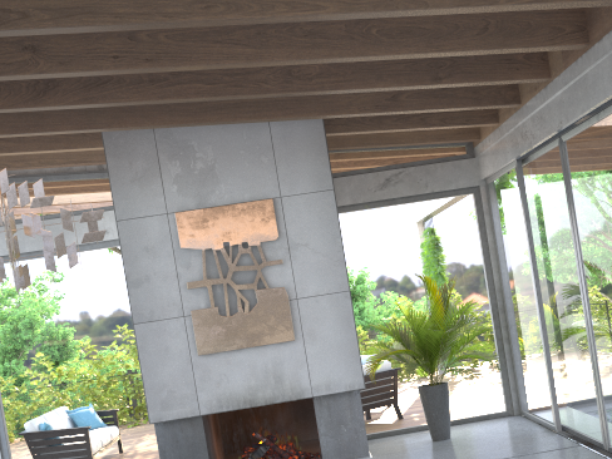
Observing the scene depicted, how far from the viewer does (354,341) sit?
1051 centimetres

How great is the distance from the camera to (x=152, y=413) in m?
10.5

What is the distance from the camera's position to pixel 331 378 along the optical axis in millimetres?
10489

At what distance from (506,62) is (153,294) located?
393cm

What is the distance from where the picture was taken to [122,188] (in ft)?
34.7

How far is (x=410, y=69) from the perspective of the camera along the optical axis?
8.87 meters

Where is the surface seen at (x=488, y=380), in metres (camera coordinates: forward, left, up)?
(12.64, -2.10, -1.74)

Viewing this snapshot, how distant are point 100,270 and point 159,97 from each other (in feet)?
14.0

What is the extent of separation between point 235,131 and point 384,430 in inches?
160

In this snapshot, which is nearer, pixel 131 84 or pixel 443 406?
pixel 131 84

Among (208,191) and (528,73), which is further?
(208,191)

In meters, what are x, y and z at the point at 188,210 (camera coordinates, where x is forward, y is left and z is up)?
(10.58, 1.08, 0.17)

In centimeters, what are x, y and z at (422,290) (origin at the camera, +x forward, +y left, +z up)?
(1270, -133, -70)

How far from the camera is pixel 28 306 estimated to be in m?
12.6

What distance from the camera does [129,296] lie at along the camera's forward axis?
414 inches

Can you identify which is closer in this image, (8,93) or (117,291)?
(8,93)

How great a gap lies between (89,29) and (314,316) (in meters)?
4.59

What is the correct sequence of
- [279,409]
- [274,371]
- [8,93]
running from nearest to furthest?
[8,93], [274,371], [279,409]

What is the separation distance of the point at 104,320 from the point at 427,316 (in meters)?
3.62

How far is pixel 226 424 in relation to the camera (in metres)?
12.5

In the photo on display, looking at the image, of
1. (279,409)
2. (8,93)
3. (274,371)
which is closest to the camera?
(8,93)

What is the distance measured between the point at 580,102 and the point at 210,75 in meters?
2.84

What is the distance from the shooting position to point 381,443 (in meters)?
12.1
